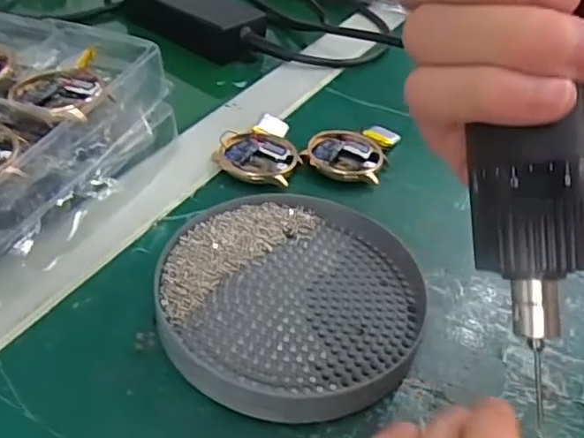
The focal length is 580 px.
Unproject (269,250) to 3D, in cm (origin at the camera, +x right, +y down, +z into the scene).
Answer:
(-1.0, 1.5, 27.4)

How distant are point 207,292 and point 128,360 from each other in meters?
0.042

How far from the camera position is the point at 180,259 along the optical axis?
0.255 m

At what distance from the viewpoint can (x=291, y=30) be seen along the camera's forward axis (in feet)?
1.681

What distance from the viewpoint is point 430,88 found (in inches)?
6.53

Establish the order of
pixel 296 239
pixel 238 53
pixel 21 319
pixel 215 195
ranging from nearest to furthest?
pixel 21 319 → pixel 296 239 → pixel 215 195 → pixel 238 53

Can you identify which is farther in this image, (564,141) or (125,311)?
(125,311)

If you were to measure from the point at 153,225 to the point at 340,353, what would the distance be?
118mm

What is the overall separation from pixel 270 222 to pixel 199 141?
94 mm

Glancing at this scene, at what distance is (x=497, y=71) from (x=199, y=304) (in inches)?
5.91

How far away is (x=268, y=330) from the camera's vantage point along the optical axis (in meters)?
0.239

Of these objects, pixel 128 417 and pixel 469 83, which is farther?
pixel 128 417

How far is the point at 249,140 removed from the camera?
0.346m

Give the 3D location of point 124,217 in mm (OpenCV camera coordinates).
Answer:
(-85, -1, 294)

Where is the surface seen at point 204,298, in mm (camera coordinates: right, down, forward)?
(-37, 34, 247)

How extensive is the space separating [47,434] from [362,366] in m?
0.118

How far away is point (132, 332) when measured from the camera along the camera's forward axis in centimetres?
24.1

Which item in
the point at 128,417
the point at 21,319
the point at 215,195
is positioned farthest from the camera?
the point at 215,195

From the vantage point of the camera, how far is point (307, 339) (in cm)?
23.8

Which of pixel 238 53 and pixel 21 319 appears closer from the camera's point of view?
pixel 21 319

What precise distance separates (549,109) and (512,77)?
12mm

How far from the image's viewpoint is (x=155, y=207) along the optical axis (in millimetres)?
305

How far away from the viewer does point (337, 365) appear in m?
0.230
